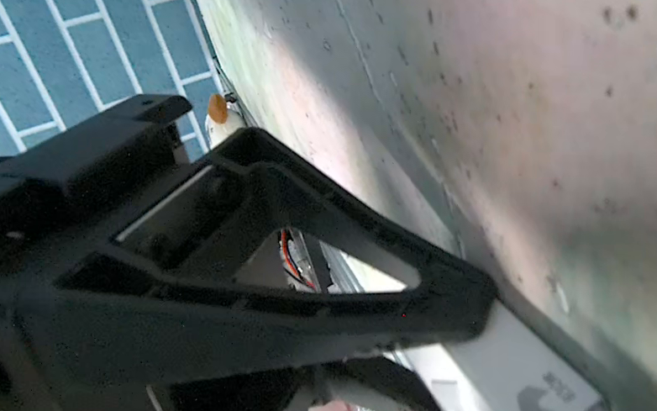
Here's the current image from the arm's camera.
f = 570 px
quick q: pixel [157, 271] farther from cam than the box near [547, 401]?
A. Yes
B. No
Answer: A.
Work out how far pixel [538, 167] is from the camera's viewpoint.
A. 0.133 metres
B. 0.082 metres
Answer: B.
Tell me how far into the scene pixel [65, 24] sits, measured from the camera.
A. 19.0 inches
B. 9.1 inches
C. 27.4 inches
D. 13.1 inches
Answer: C.
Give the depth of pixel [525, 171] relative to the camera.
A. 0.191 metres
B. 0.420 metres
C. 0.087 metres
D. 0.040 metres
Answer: C.
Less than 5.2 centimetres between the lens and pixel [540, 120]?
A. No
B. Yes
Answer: A.
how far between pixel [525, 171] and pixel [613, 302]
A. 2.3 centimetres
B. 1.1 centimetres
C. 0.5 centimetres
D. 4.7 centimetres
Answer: A.
